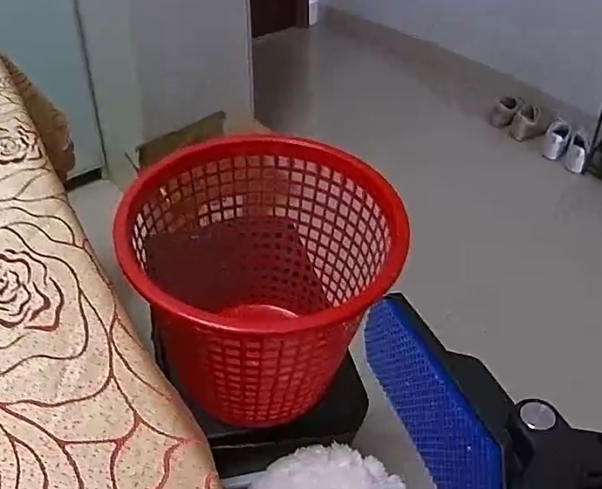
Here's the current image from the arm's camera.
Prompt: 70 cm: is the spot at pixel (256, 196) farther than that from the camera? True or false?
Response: false

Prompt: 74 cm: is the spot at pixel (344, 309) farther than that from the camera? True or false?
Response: false

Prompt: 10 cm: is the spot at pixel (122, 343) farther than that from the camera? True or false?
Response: true

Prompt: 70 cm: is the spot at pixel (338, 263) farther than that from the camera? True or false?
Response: false

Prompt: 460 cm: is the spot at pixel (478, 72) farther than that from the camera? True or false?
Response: false

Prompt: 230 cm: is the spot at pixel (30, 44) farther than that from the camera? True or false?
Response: false

